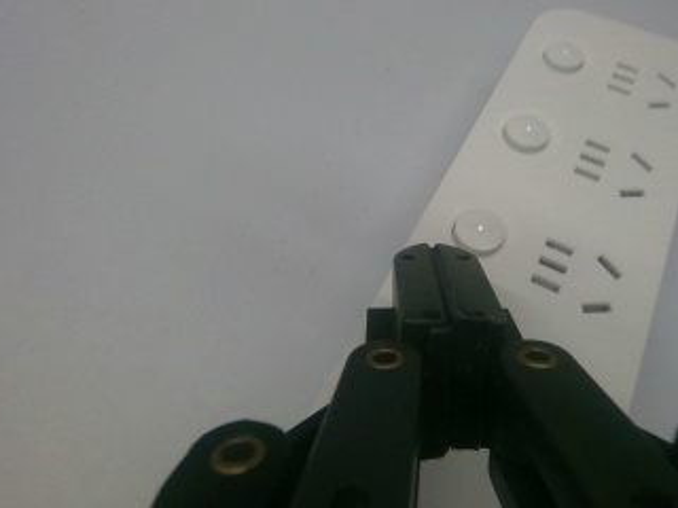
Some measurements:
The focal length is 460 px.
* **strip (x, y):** (592, 176)
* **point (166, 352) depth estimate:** 15.4 centimeters
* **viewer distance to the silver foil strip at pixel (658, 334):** no silver foil strip in this image
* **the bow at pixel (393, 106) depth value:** not in frame
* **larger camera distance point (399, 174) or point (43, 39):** point (43, 39)
